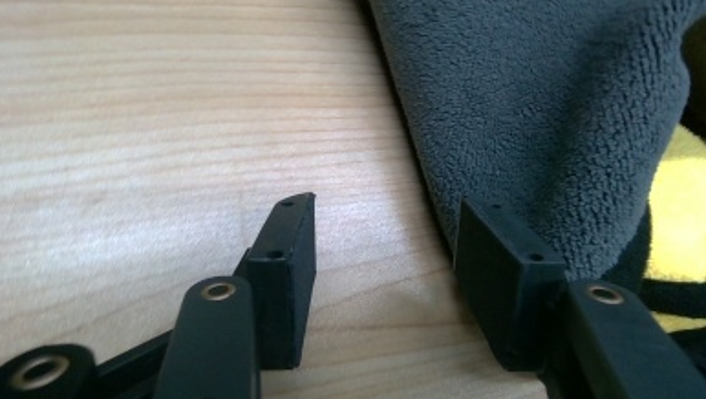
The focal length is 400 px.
| the surface at (26, 145) distance to camera | 110 mm |
| the surface at (26, 145) to the grey cloth @ (547, 101) dist | 174 mm |
| range to the grey cloth @ (547, 101) | 153 mm |
| sensor-to-surface at (628, 341) distance | 57 mm |
| measured distance the surface at (690, 398) to the surface at (83, 280) | 125 mm |
| the surface at (690, 398) camera depth | 48 mm |
| sensor-to-surface at (275, 323) distance | 76 mm |
